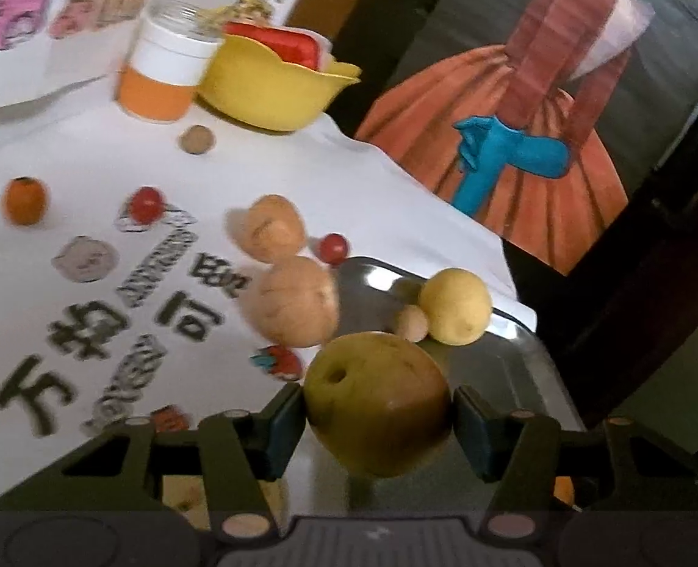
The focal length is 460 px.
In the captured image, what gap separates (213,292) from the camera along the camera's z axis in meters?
0.264

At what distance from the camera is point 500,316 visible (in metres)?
0.390

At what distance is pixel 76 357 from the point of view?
18.0cm

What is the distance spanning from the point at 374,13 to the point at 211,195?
23.67 inches

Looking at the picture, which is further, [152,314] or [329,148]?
[329,148]

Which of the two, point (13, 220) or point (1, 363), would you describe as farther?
point (13, 220)

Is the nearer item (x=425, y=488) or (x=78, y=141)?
(x=425, y=488)

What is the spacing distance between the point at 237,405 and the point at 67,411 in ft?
0.272

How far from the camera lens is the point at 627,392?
80.4 cm

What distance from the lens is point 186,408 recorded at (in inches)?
7.63

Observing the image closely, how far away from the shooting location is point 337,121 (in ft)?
2.825

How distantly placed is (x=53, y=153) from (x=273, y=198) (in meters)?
0.175

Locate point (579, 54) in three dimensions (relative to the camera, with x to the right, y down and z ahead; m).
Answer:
(0.447, -0.455, 0.727)

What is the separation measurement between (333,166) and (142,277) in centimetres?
32.8

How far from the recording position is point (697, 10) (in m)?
0.617

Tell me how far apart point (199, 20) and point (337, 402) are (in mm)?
393

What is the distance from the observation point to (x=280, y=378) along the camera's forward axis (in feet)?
0.780

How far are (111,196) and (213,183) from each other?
10.0cm

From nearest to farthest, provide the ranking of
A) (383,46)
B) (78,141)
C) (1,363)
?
(1,363), (78,141), (383,46)

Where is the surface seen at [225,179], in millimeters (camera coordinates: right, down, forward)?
(-108, -90, 376)

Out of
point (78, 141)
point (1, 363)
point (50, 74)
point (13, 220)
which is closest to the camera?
point (1, 363)

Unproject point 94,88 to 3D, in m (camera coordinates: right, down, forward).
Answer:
(-0.238, -0.179, 0.343)

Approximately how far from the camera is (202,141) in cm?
37.6
